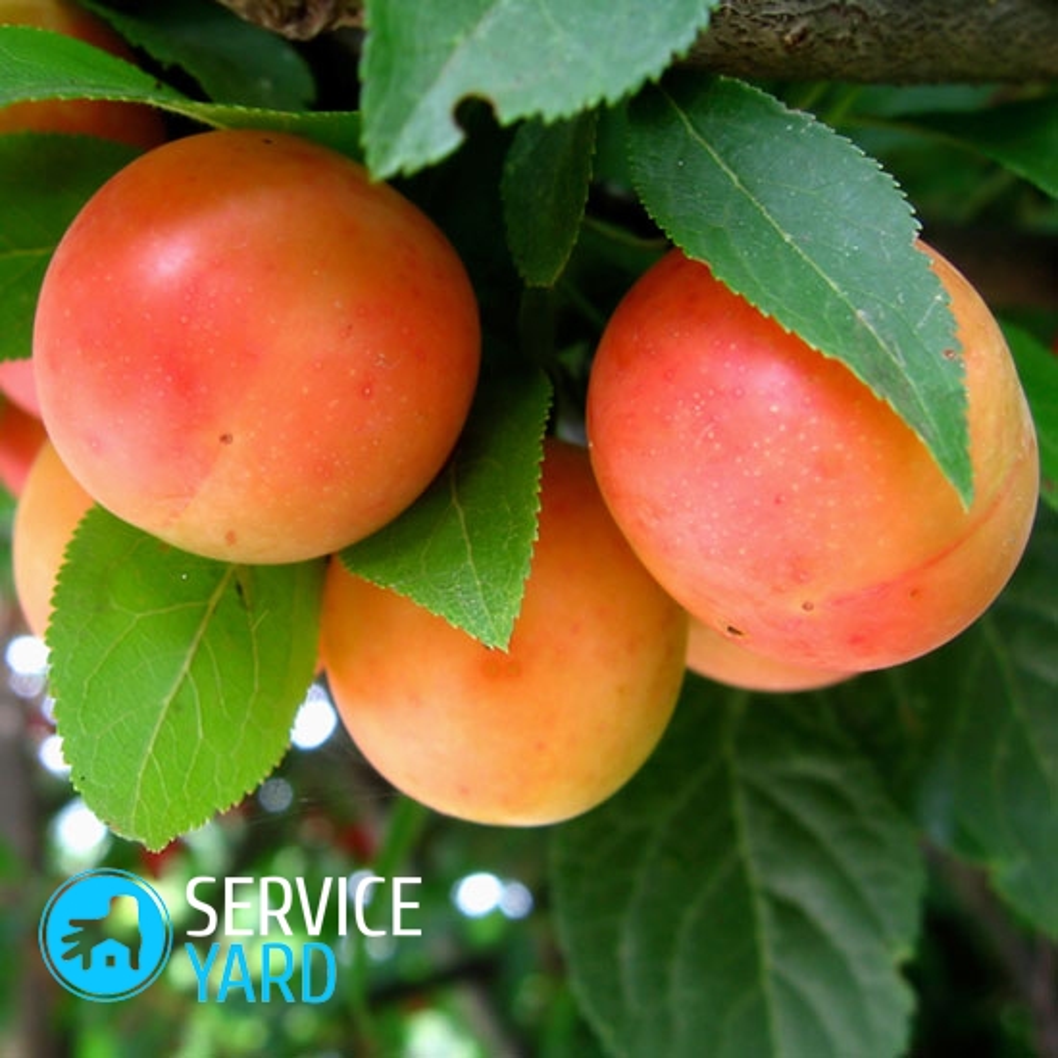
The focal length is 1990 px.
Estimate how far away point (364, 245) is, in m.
0.180
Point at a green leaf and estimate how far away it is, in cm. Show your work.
Position in the image: (806, 241)
Endpoints: (660, 87), (972, 491)
Size in pixels = sqrt((972 - 660)^2 + (491 - 87)^2) = 510 px
Actual size ≈ 4.4 cm
Depth = focal length * actual size / size in pixels = 1990 * 4.4 / 510 = 17.2 cm
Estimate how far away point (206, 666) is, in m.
0.202
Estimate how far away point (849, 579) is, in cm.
17.6
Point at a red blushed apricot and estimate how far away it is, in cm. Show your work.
Position in the image: (801, 478)
Endpoints: (593, 370), (1005, 578)
Size in pixels = sqrt((1005 - 593)^2 + (578 - 370)^2) = 462 px
Actual size ≈ 4.1 cm
Depth = focal length * actual size / size in pixels = 1990 * 4.1 / 462 = 17.7 cm
